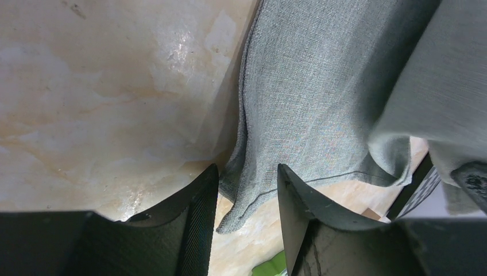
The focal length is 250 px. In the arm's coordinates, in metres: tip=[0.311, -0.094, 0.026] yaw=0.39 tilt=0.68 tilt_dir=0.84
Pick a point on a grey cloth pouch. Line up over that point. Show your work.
Grey cloth pouch: at (328, 47)
Spot straight below the gripper: (239, 163)
Offset right in the image: about 0.069 m
Offset up in the image: about 0.060 m
Image right, in the arm's axes = (cos(yaw), sin(yaw)) = (cos(0.39), sin(0.39)) = (0.925, 0.380)
Image up, in the arm's axes = (-sin(yaw), cos(yaw)) = (-0.380, 0.925)
Move = offset right * image right + offset up * image up = 0.069 * (0.925, 0.380) + 0.060 * (-0.380, 0.925) = (0.041, 0.082) m
Goal = tip + move = (0.311, -0.094) + (0.041, 0.082) = (0.352, -0.012) m
Length of the move = sqrt(0.041^2 + 0.082^2) = 0.092 m
Already lined up (within 0.02 m)? 0.092 >= 0.02, so no
